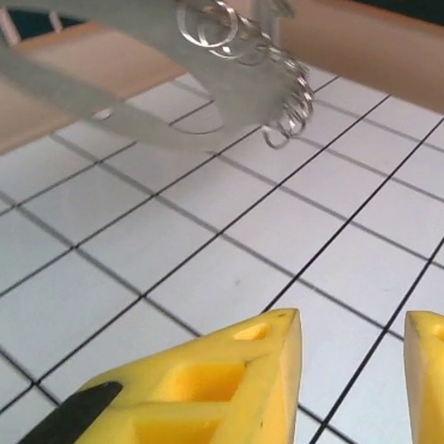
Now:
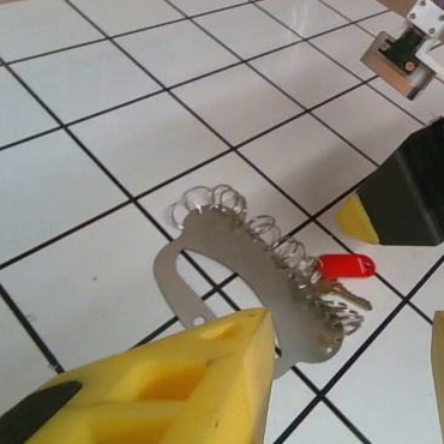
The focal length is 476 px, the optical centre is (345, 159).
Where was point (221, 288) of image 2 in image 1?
hidden
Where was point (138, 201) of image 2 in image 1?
[148, 295]
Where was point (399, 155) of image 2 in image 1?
moved
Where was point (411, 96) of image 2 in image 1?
moved
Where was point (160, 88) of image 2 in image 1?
[150, 194]
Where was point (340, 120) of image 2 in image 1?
[308, 187]
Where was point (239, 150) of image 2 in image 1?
[225, 233]
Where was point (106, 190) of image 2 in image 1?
[119, 292]
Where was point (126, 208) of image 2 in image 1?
[139, 303]
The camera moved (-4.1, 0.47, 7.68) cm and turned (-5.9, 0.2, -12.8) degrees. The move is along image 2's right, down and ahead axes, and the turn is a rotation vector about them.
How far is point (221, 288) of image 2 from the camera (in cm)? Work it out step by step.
Match in image 1: hidden, so can't triangulate
Depth: about 33.2 cm
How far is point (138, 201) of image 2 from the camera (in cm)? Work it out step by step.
Match in image 1: (148, 295)
Lens distortion: small
With the camera's turn undone = (148, 295) rotated by (5.9, -0.2, 12.8) degrees = (130, 198)
Shift in x = 130 - 138 = -8 px, too small to triangulate
Depth: about 36.5 cm
